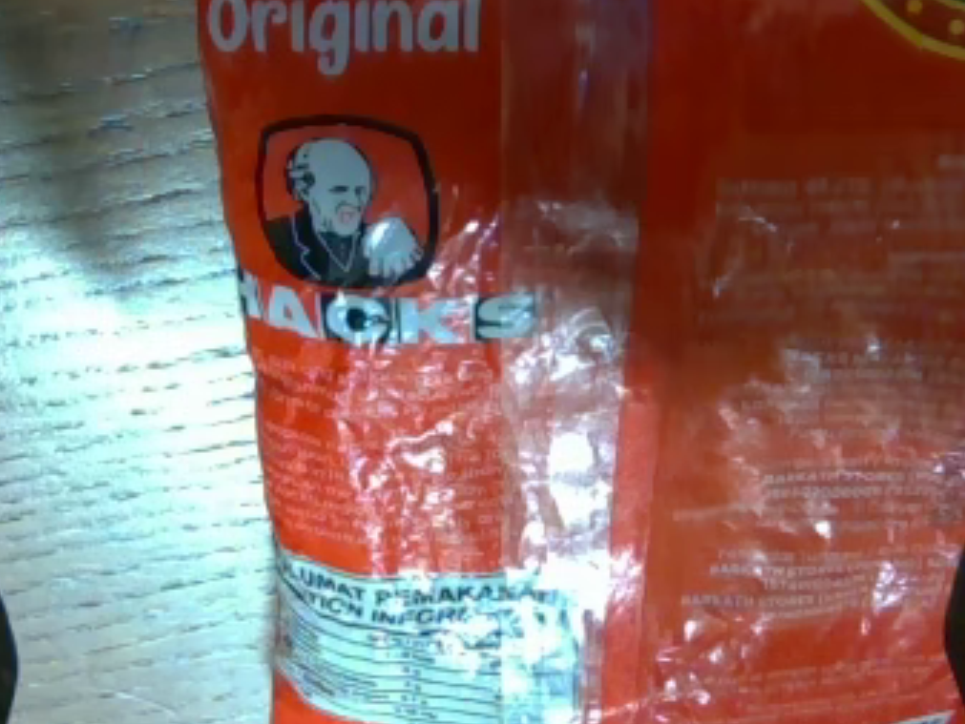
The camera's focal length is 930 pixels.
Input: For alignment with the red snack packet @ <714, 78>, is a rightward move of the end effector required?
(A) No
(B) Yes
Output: B
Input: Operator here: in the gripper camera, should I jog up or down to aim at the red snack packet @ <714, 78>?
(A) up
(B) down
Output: A
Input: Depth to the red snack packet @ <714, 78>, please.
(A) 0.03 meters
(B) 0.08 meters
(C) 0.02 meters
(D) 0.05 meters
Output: B
